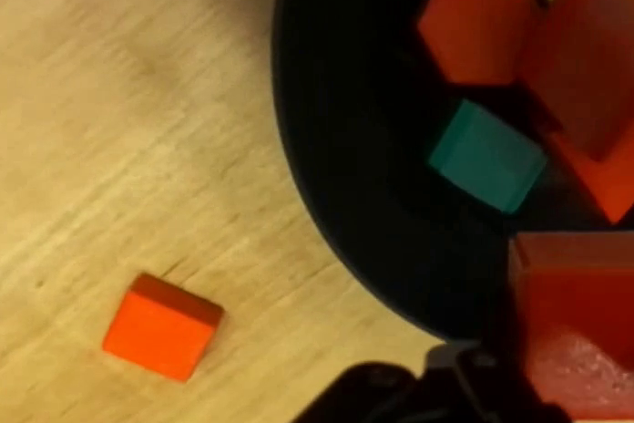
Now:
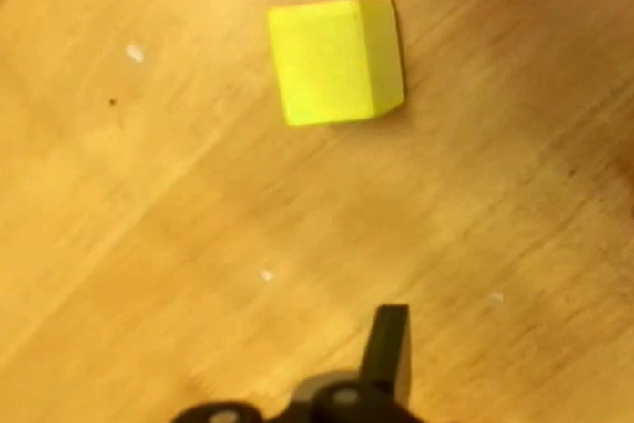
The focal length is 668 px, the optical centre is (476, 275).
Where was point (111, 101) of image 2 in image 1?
out of view
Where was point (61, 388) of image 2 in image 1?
out of view
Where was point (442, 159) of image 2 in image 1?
out of view
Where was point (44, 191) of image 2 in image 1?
out of view
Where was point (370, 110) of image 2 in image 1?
out of view
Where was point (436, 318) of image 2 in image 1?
out of view
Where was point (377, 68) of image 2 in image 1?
out of view
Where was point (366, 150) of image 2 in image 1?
out of view
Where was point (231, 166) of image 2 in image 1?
out of view
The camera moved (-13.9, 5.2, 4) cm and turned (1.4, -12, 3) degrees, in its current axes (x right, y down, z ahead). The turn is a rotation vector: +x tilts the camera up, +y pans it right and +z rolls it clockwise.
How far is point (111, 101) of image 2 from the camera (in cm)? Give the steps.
Same point in image 1: out of view, so can't triangulate
Depth by eye ≈ 23.2 cm
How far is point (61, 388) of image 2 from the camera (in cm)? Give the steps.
Same point in image 1: out of view, so can't triangulate
Depth by eye ≈ 28.2 cm
